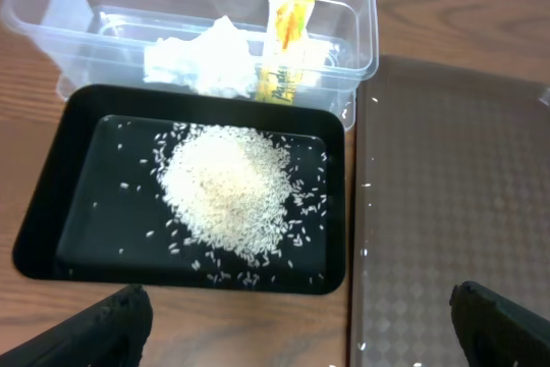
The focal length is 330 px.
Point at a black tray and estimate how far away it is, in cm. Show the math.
Location: (83, 243)
Opposite edges: (39, 180), (343, 197)
Size in pixels = √((343 - 39)² + (197 - 180)²) = 304 px
Physical size ≈ 27.5 cm
Distance = focal length · physical size / size in pixels = 330 · 27.5 / 304 = 29.9 cm
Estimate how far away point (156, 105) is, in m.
0.344
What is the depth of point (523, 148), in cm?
41.8
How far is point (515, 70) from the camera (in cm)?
47.2
